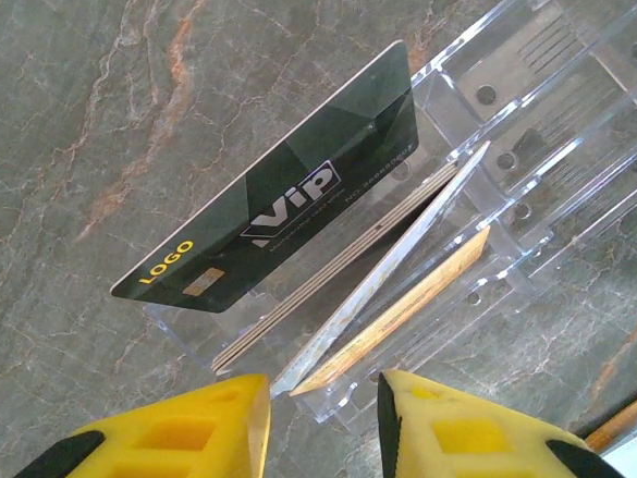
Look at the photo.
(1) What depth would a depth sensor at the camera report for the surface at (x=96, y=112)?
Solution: 207 millimetres
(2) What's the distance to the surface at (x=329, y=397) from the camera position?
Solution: 215 millimetres
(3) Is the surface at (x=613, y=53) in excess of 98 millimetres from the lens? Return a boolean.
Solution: True
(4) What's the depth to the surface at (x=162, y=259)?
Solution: 97 millimetres
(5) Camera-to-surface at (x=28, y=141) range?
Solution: 208 millimetres
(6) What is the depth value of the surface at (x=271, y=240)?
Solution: 123 millimetres
